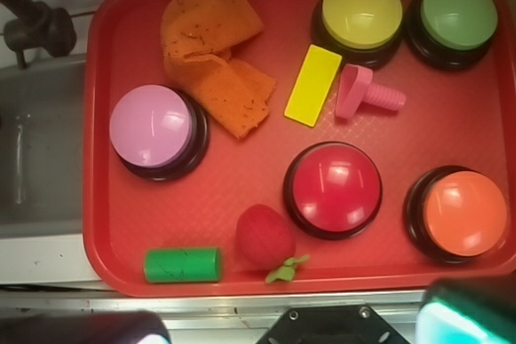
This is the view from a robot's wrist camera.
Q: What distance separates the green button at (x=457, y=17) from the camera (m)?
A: Approximately 0.281 m
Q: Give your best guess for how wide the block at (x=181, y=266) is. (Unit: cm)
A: Approximately 2.8 cm
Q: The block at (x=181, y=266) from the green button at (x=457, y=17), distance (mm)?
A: Approximately 327 mm
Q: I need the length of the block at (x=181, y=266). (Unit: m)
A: Approximately 0.066 m
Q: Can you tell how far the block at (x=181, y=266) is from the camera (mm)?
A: Approximately 270 mm
